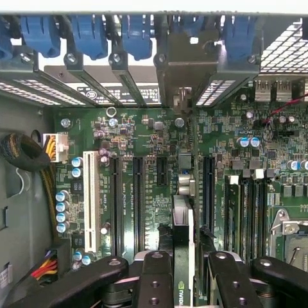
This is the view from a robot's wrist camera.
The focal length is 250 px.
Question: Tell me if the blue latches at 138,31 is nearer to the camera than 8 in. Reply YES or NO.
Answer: YES

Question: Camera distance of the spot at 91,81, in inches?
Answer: 5.5

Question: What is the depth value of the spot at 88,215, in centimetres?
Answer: 21.9

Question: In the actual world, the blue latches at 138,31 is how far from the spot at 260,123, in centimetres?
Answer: 15.3

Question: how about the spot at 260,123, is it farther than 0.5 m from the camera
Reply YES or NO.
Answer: NO

